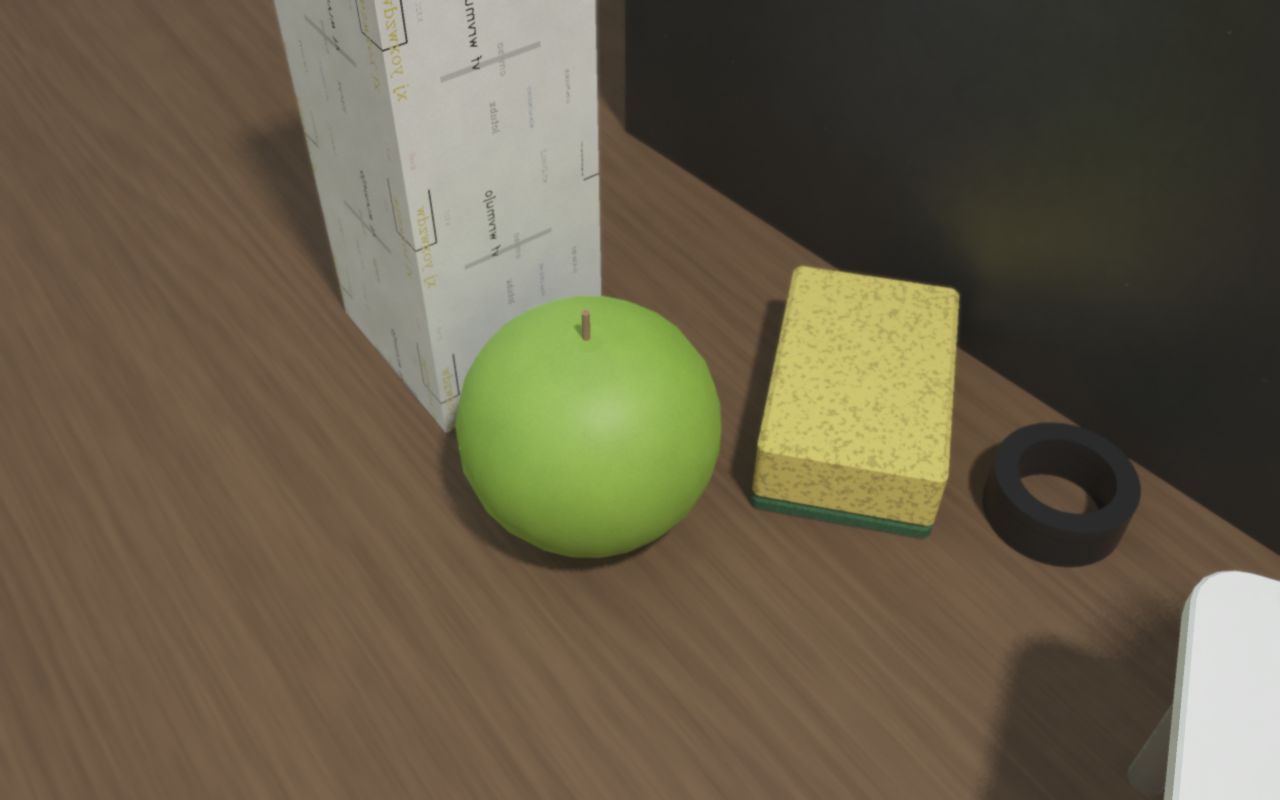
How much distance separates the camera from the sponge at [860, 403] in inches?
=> 15.6
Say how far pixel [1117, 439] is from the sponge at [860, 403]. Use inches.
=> 4.0
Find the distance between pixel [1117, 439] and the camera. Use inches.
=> 16.7
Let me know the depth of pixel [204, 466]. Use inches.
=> 16.5
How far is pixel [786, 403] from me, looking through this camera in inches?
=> 15.6
